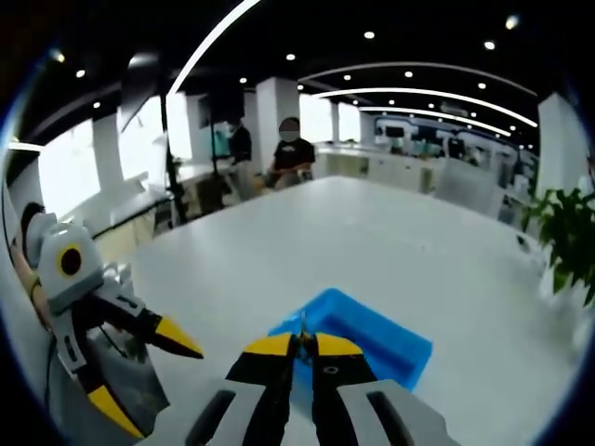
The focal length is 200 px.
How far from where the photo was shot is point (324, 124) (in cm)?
497.4

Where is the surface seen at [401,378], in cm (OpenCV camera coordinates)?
(12.8, 17.9, 18.0)

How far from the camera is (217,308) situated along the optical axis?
0.308 metres

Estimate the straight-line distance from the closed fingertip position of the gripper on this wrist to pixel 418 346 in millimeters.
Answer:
164

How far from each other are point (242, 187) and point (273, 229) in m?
1.784

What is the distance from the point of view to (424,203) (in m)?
0.756

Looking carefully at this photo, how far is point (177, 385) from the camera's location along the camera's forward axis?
0.173m

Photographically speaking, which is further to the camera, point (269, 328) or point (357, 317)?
point (269, 328)

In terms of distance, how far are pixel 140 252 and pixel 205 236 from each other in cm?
24.2

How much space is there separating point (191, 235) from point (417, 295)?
632mm

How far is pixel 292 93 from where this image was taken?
329.1 cm

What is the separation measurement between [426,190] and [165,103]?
3062 mm

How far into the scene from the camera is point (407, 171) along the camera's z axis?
2.175 m

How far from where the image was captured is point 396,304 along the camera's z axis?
0.299 m

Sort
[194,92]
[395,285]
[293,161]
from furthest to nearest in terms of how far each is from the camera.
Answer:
[194,92], [293,161], [395,285]

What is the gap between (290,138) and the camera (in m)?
2.048

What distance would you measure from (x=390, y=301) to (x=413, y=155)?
5502 mm

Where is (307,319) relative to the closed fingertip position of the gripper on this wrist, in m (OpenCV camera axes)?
(0.005, 0.047, 0.126)

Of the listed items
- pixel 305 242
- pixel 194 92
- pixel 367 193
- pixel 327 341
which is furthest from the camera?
pixel 194 92

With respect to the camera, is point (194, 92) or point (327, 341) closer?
point (327, 341)

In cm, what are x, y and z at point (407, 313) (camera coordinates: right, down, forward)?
(17.9, 12.5, 27.8)

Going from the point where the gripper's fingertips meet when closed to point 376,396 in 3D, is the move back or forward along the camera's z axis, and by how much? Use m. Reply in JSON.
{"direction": "back", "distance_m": 0.079}

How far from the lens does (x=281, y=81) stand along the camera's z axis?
3009 millimetres

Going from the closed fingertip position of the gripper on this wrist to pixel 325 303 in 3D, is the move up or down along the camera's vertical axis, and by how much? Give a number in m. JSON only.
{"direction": "down", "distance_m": 0.031}

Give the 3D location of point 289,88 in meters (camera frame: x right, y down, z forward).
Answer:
(-0.227, -3.102, 3.205)

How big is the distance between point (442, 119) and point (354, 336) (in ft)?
20.158

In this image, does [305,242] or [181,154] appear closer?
[305,242]
